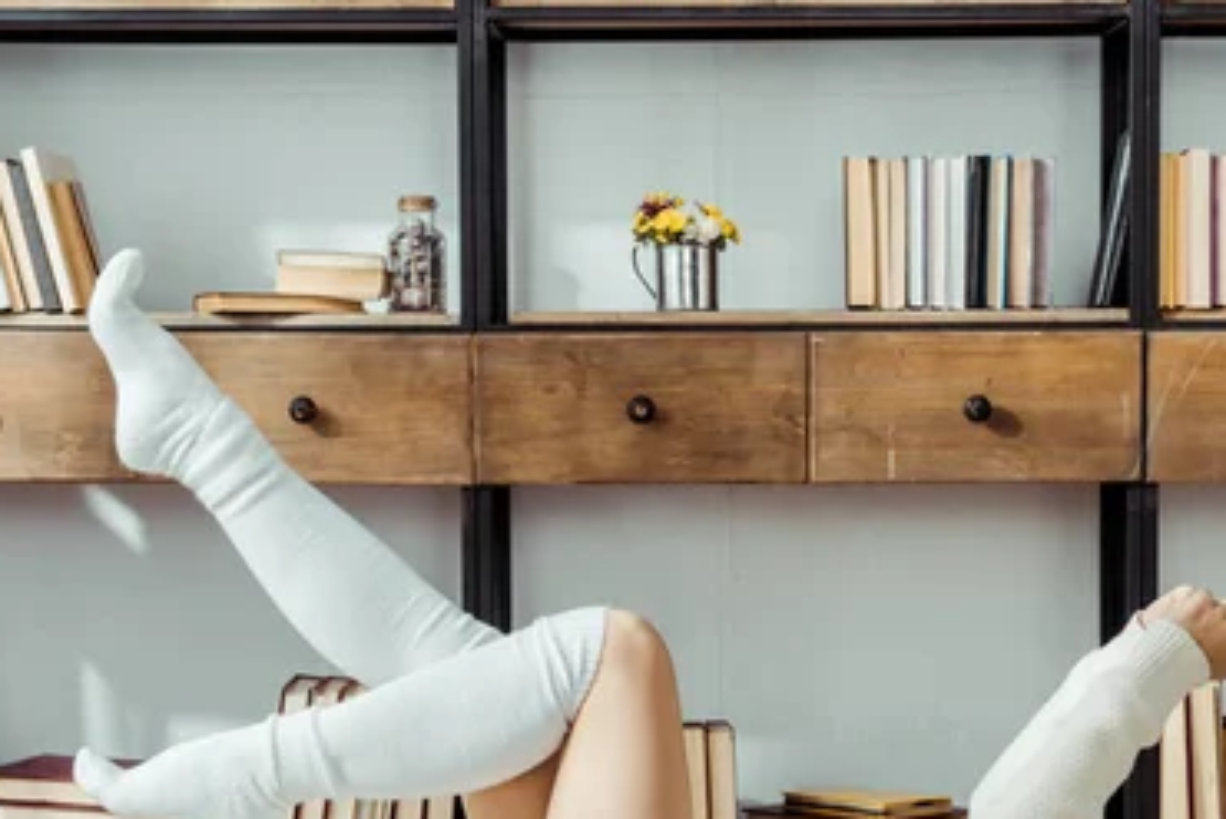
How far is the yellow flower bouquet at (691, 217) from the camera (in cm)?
344.5
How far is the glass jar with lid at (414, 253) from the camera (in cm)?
344.0
